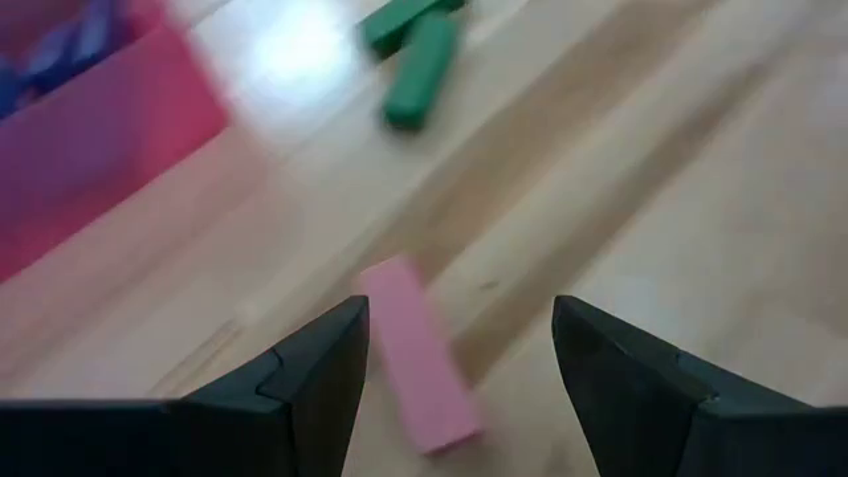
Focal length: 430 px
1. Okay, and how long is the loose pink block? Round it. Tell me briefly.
It measures roughly 0.08 m.
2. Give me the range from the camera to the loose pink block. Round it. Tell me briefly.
0.17 m from the camera.
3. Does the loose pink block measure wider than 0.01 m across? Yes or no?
Yes
